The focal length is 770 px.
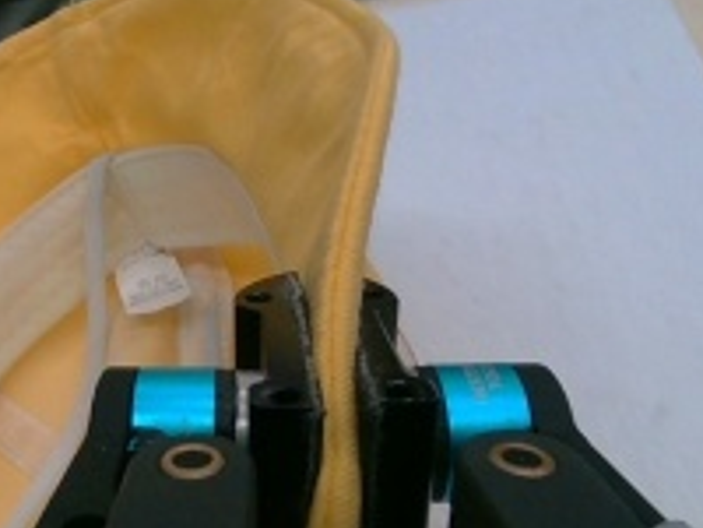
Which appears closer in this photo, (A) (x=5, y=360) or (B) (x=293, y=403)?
(B) (x=293, y=403)

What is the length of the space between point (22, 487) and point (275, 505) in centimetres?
15.7

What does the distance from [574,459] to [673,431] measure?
0.137 metres

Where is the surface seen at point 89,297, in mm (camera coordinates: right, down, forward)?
(-82, 10, 231)

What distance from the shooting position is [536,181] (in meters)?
0.284

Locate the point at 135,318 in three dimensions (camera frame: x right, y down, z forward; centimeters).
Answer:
(-6.7, 1.7, 23.0)

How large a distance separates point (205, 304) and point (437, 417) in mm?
156

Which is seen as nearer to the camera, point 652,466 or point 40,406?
point 652,466

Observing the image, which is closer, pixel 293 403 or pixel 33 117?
pixel 293 403

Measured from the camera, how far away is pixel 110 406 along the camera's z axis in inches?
3.19

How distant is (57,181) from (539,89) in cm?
20.0

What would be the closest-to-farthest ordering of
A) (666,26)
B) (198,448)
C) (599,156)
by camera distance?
(198,448), (599,156), (666,26)

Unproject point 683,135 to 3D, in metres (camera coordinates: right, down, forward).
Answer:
(0.113, -0.044, 0.288)

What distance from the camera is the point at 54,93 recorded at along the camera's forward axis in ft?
0.746

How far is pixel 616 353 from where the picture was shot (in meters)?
0.217

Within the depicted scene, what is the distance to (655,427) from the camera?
0.648 ft

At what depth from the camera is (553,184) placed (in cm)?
28.1

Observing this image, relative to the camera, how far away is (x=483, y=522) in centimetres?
6.7

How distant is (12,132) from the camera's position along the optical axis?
22.7 cm

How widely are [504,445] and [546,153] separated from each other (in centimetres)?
23.6

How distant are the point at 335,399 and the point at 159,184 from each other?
0.514 ft

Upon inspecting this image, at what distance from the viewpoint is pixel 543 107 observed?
1.057 feet

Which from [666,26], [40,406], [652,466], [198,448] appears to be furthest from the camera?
[666,26]
